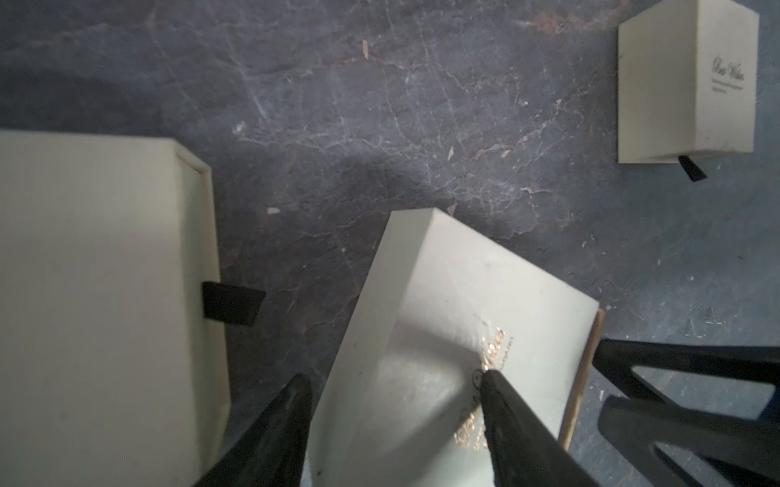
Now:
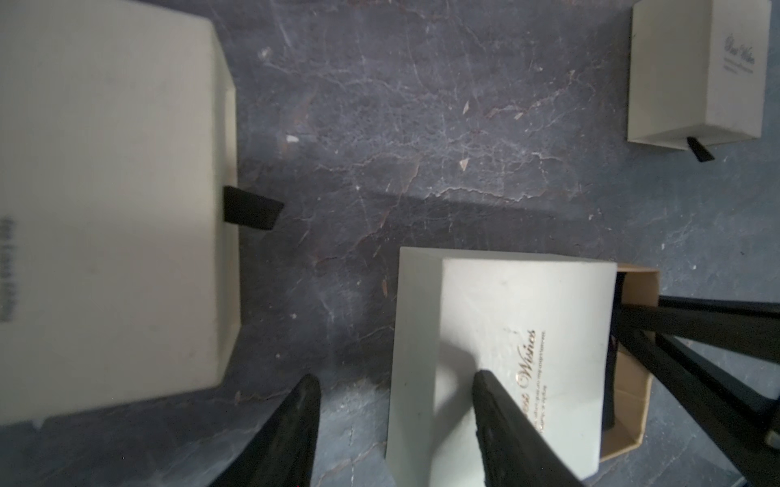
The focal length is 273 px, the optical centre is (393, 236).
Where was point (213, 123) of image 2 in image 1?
[181, 244]
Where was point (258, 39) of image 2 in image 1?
[231, 114]
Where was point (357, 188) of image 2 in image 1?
[343, 250]
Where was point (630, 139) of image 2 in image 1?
[621, 161]
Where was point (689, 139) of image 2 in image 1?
[680, 157]
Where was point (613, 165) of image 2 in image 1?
[604, 189]
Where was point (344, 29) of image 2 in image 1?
[320, 92]
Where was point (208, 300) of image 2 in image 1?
[188, 424]
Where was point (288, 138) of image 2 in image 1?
[268, 210]
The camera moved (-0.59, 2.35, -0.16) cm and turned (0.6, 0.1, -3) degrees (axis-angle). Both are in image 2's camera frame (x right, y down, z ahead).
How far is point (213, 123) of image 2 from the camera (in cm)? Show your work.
Same point in image 1: (181, 244)
Lens distortion: small
With the camera's turn undone = (181, 244) rotated by (-0.6, -0.1, 3) degrees = (180, 236)
Disparity in y = 236 - 123 = 113 px
Pixels from centre = 236 - 236 = 0 px
Depth = (focal length × move down - pixels from centre × move ahead) / disparity = (273 × 2.35 - 0 × (-0.16)) / 113 = (641.55 - 0) / 113 = 641.55 / 113 = 5.7 cm
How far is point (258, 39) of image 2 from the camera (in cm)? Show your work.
Same point in image 1: (231, 114)
Lens distortion: small, but non-square pixels can throw off triangulation
Estimated depth ≈ 9.4 cm
